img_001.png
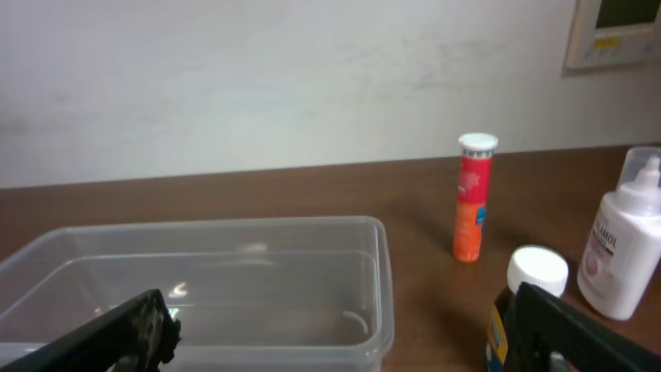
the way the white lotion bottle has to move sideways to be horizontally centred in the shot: left.
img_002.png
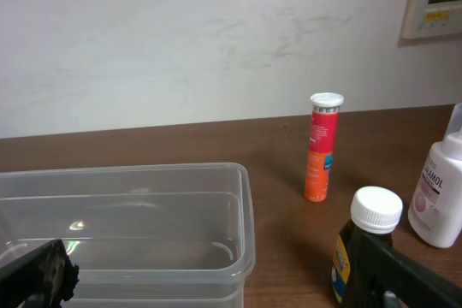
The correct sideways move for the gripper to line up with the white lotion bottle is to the right.
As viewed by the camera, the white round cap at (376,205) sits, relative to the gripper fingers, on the right.
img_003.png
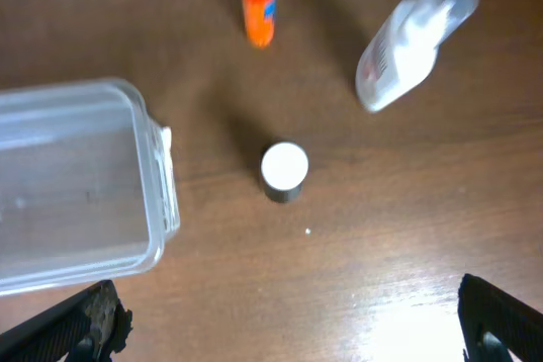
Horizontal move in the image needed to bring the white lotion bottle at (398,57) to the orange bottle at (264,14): left.
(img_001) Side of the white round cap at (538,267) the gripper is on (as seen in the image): left
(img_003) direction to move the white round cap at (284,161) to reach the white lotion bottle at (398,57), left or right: right
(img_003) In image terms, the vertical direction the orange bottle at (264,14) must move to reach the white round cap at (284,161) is down.
